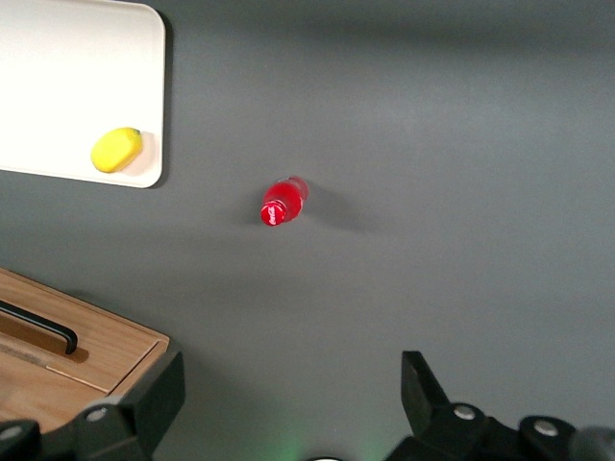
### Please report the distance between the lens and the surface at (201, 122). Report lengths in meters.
0.567

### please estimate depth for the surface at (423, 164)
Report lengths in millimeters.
569

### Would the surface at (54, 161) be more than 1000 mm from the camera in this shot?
no

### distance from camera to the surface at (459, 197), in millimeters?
578

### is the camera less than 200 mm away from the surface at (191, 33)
no

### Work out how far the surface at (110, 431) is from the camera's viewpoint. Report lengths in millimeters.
89

